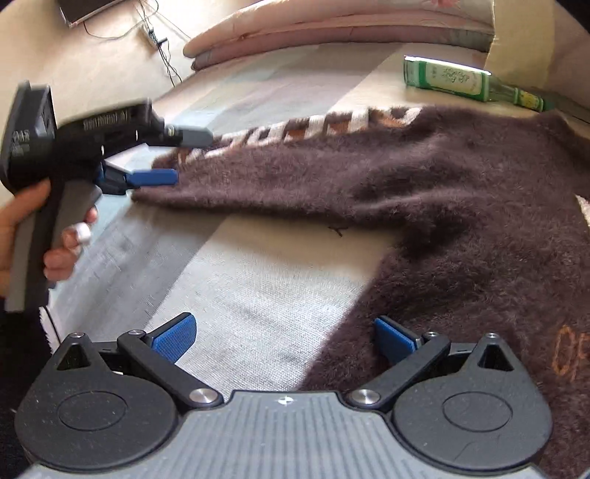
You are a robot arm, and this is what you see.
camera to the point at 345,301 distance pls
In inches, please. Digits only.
6.7
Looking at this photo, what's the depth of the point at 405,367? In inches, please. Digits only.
2.7
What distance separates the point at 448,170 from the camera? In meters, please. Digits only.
0.186
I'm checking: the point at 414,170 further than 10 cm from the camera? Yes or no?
yes
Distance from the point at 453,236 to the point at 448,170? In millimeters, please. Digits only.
66
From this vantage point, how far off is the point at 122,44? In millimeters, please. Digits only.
1040
